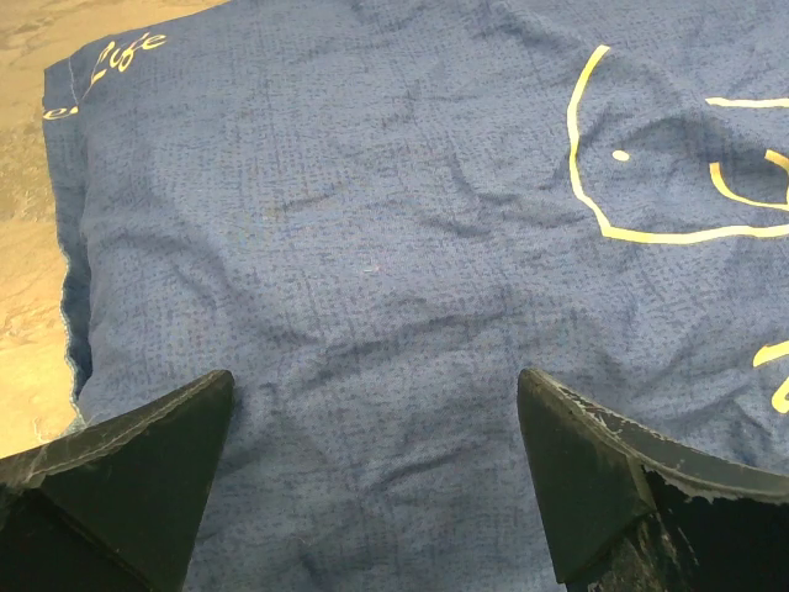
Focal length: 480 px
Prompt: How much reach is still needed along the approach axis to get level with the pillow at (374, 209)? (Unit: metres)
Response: 0.069

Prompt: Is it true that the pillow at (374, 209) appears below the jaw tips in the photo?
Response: no

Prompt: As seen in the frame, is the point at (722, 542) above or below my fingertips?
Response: below

